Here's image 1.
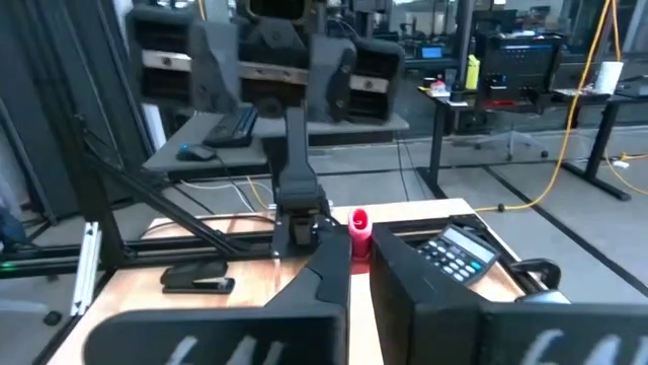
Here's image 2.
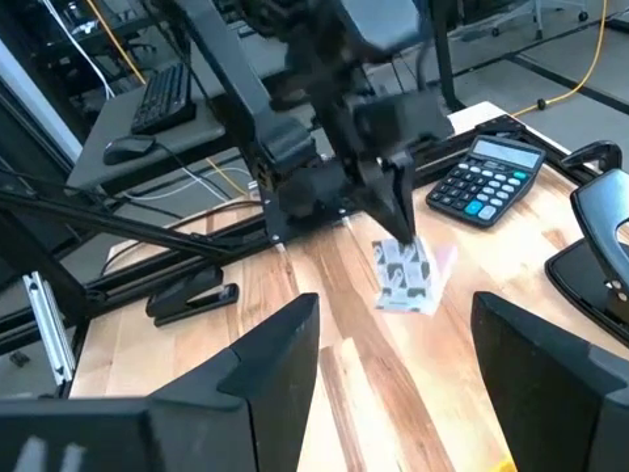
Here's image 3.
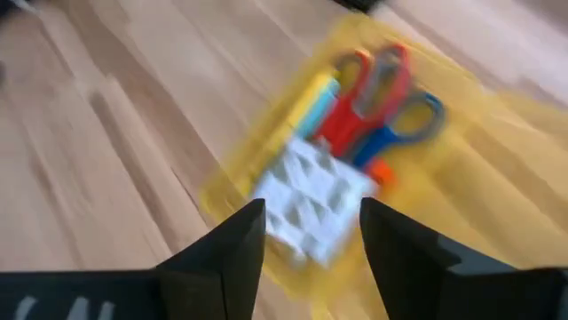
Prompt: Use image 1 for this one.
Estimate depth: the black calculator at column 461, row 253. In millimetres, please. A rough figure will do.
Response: 595

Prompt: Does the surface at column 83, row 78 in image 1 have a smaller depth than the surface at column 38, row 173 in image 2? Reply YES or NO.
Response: YES.

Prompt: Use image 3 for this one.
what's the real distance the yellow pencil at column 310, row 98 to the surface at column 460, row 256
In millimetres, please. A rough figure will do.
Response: 210

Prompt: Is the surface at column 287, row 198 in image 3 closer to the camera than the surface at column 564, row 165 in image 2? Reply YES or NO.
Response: YES.

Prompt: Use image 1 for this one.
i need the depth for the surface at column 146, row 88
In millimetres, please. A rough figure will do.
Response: 206

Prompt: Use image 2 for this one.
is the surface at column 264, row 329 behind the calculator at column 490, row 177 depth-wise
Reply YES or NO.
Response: NO.

